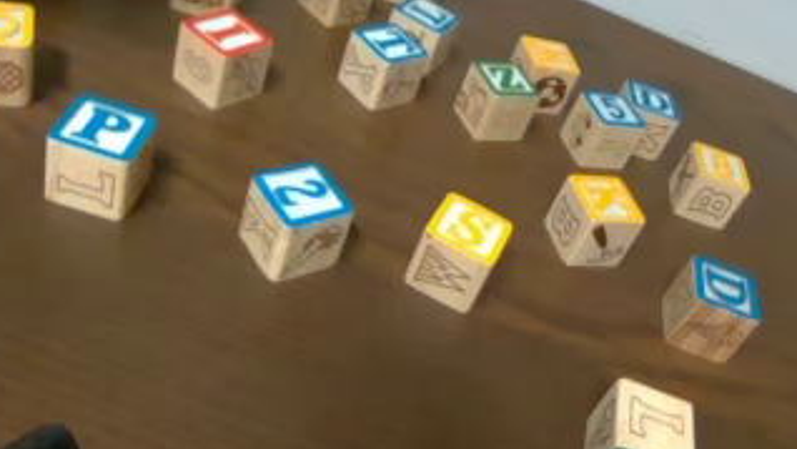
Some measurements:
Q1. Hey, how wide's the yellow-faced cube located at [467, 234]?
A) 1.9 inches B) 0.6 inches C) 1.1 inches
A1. C

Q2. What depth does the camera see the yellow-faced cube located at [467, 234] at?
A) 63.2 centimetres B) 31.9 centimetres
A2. B

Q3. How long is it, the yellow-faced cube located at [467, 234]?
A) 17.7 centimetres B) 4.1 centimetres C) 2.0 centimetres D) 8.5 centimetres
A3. B

